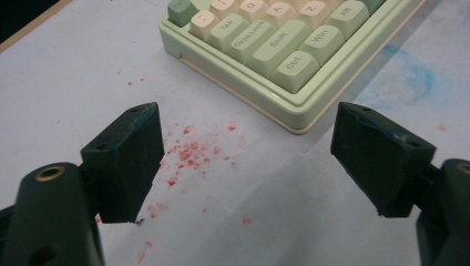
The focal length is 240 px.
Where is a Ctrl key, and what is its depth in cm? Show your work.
Position in the image: (299, 67)
Edge pixels: (280, 87), (310, 55)
Apparent span = sqrt((310 - 280)^2 + (87 - 55)^2) = 44 px
True span ≈ 2.3 cm
Depth = focal length * true span / apparent span = 240 * 2.3 / 44 = 12.5 cm
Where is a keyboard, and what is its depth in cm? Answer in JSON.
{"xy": [284, 51], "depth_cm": 13.6}
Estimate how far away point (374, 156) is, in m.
0.08
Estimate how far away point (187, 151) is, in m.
0.16
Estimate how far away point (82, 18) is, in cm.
29.6
